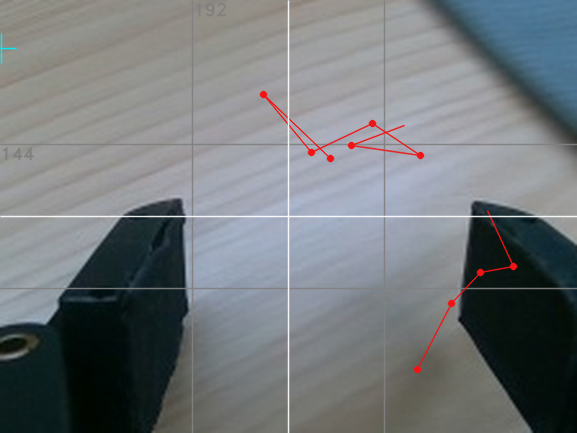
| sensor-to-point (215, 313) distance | 4.5 in |
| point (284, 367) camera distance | 4.3 in |
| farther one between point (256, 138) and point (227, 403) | point (256, 138) |
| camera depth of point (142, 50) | 5.9 in |
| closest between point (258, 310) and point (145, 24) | point (258, 310) |
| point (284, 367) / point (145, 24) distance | 4.1 in |
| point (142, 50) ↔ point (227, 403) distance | 3.8 in |
